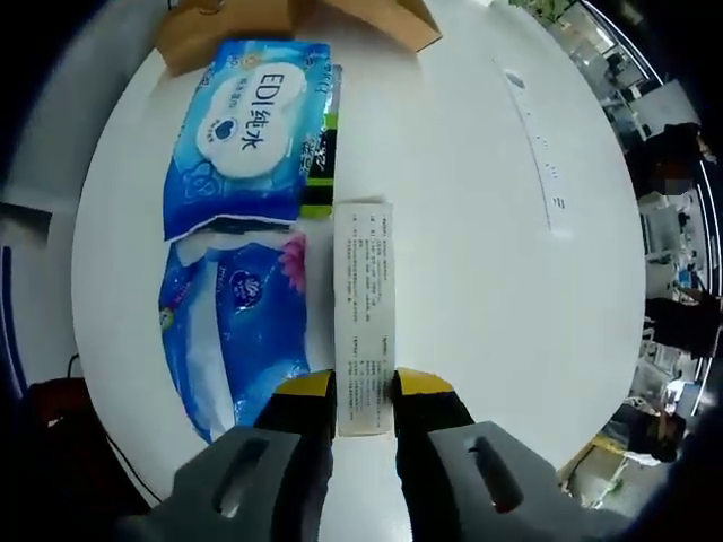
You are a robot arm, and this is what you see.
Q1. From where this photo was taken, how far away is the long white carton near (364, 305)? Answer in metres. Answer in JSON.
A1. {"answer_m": 0.108}

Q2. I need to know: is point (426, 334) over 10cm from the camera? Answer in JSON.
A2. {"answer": true}

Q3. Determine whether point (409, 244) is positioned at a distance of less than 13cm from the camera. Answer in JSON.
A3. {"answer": false}

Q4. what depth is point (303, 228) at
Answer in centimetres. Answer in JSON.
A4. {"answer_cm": 16.2}

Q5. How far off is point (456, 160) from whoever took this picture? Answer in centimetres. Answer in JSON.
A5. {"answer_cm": 18.7}

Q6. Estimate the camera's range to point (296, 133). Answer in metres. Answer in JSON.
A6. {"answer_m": 0.133}

